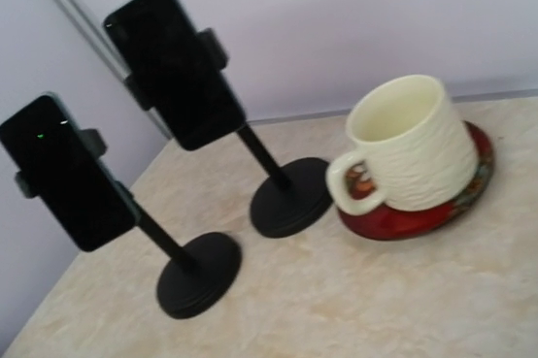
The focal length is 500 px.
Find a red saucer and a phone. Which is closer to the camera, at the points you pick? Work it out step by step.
Red saucer: pixel (386, 222), depth ≈ 44.3 cm
Phone: pixel (151, 32), depth ≈ 39.6 cm
Compare the depths: 39.6 < 44.3
Closer to the camera: phone
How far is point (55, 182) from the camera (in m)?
0.416
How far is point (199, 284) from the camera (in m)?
0.518
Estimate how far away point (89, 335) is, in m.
0.586
